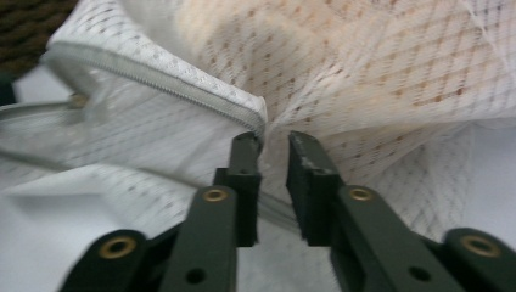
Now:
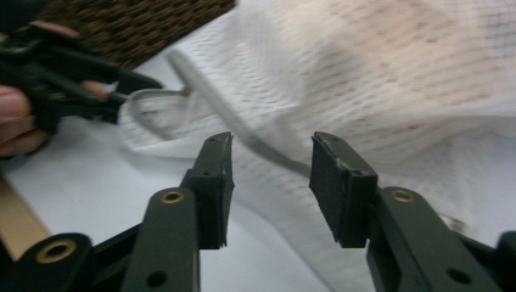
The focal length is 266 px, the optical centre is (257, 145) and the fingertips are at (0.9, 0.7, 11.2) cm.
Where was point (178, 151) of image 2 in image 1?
[76, 184]
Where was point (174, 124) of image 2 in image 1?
[63, 149]
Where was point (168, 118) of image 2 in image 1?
[51, 143]
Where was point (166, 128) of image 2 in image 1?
[52, 155]
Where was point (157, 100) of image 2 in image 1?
[31, 119]
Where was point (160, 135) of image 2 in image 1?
[45, 166]
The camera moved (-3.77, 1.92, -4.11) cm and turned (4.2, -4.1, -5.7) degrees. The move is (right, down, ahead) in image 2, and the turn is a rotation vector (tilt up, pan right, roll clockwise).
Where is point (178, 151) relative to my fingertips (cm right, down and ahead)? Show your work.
In image 1: (76, 184)
Lens distortion: small
With the camera's turn undone = (76, 184) rotated by (-4.2, 4.1, 5.7) degrees = (97, 185)
Disparity in x = 97 - 178 = -81 px
Pixels from centre = 97 - 257 = -160 px
Depth = (focal length * move right - pixels from centre * move ahead) / disparity = (266 * (-3.77) - (-160) * (-4.11)) / (-81) = (-1002.82 - 657.6) / (-81) = -1660.42 / (-81) = 20.5 cm
Right of the camera = (x - centre x) * depth / focal length = (178 - 257) * 20.5 / 266 = -6.1 cm
Down from the camera = (y - centre y) * depth / focal length = (151 - 145) * 20.5 / 266 = 0.5 cm
Offset = (right, down, depth) - fingertips = (-6.1, 0.5, 20.5) - (0.9, 0.7, 11.2) = (-7.0, -0.2, 9.3) cm
Between the fingers? no
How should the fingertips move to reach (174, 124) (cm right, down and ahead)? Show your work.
In image 1: (63, 149)
Lens distortion: small
With the camera's turn undone = (63, 149) rotated by (-4.2, 4.1, 5.7) degrees = (90, 150)
Disparity in x = 90 - 174 = -84 px
Pixels from centre = 90 - 257 = -167 px
Depth = (focal length * move right - pixels from centre * move ahead) / disparity = (266 * (-3.77) - (-167) * (-4.11)) / (-84) = (-1002.82 - 686.37) / (-84) = -1689.19 / (-84) = 20.1 cm
Right of the camera = (x - centre x) * depth / focal length = (174 - 257) * 20.1 / 266 = -6.3 cm
Down from the camera = (y - centre y) * depth / focal length = (124 - 145) * 20.1 / 266 = -1.6 cm
Offset = (right, down, depth) - fingertips = (-6.3, -1.6, 20.1) - (0.9, 0.7, 11.2) = (-7.2, -2.3, 8.9) cm
Between the fingers? no
